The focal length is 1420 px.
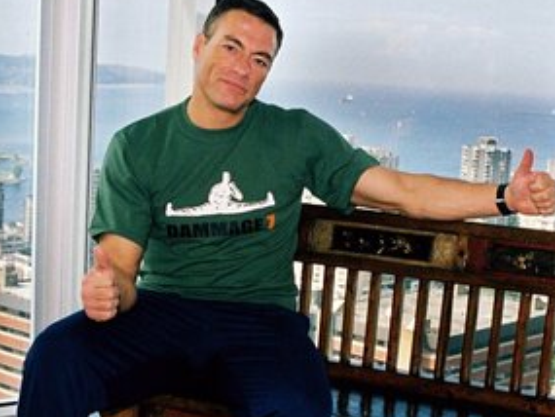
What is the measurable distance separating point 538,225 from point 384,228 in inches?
20.1

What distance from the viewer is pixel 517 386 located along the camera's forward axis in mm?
3235

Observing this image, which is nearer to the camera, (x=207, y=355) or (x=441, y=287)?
(x=207, y=355)

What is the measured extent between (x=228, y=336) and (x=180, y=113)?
532 mm

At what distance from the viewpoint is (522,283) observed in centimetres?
323

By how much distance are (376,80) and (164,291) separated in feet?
3.06

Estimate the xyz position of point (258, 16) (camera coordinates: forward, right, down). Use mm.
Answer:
(3256, -44, -434)

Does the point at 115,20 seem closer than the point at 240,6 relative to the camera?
No

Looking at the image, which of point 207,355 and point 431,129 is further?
point 431,129

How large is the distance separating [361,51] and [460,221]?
718 millimetres

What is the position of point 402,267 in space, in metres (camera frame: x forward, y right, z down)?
(3.36, 0.30, 0.14)

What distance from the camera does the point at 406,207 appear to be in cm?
327

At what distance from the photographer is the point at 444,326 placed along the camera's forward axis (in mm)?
3331

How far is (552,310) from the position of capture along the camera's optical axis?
127 inches

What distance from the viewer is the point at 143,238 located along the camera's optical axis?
317 centimetres

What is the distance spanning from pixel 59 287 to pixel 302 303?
1.04 metres

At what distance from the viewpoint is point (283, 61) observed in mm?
3994

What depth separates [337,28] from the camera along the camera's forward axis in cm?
387

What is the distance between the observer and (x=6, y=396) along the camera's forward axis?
4.23 meters

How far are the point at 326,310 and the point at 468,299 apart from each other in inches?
14.2

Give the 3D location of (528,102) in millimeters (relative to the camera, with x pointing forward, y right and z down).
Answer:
(3574, 631, -267)
